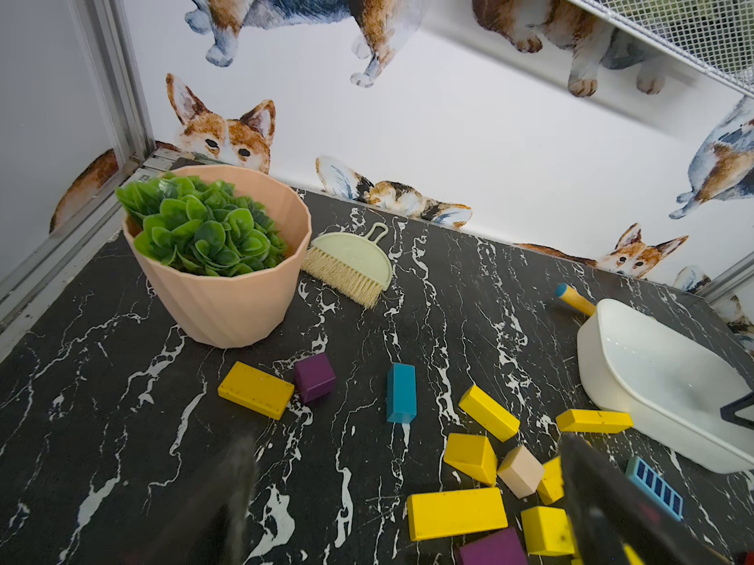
(1) For pointing straight at the yellow cube at pixel (546, 524), is the needed shift up or down in the camera frame?
Solution: Down.
(2) find the forward offset of the purple block at pixel (314, 379) from the fingertips along the gripper's pointing direction
Solution: About 6 inches.
(3) How far to the left or right of where the gripper is pointing is the yellow cube at pixel (546, 524)?
Solution: 5 inches right.
(4) Distance the end effector must still advance to draw level with the yellow cube at pixel (546, 524)?
Solution: About 4 inches.
(5) Before approaching the yellow block at pixel (455, 512), how far must I move horizontally and vertically to be lined up?
Solution: 2 inches right; 8 inches down.
